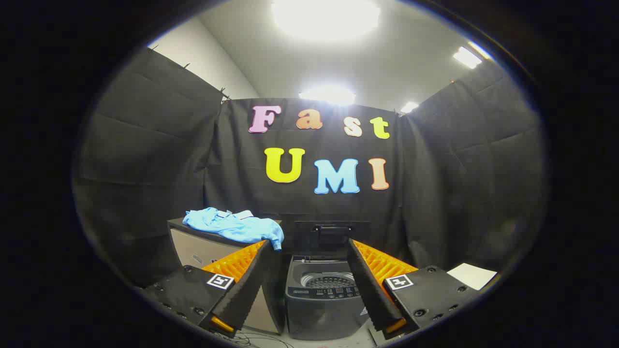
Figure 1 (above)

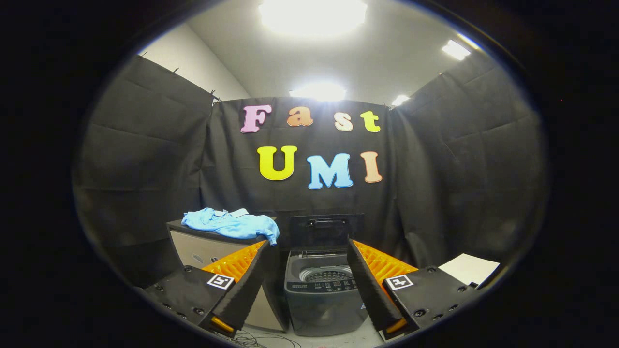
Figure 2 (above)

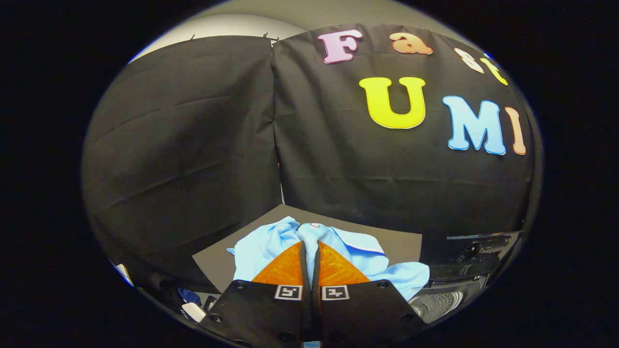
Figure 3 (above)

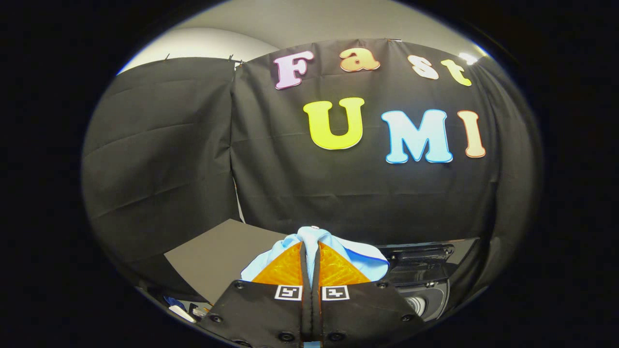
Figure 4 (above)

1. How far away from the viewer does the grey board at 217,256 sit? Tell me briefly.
Somewhere near 11.4 inches.
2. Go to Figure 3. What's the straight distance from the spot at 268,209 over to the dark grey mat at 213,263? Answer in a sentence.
The distance is about 24.7 inches.
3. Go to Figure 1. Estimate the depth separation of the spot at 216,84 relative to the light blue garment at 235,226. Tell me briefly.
Something like 31.6 inches.
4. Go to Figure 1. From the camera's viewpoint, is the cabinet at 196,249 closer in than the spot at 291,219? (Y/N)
Y
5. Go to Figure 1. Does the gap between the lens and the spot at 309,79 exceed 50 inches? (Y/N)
Y
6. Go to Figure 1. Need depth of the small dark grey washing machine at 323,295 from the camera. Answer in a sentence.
It's roughly 15.6 inches from the lens.
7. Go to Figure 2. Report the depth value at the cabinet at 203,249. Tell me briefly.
About 14.6 inches.
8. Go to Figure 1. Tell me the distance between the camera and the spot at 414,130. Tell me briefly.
Around 45.1 inches.
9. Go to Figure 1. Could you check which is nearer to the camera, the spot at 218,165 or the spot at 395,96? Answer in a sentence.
The spot at 218,165 is closest.
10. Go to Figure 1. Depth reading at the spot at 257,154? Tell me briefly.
Roughly 47.4 inches from the viewpoint.
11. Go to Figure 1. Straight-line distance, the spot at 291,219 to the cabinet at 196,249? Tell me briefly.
Just about 33.0 inches.
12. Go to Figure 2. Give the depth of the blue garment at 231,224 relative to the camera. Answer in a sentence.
Its depth is about 16.9 inches.
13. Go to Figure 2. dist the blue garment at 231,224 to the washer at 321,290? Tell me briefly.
Around 15.5 inches, point to point.
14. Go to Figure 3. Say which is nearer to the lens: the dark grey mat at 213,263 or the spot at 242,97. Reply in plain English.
The dark grey mat at 213,263, by the look of it.
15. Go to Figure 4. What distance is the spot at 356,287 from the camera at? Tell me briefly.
2.4 inches or so.
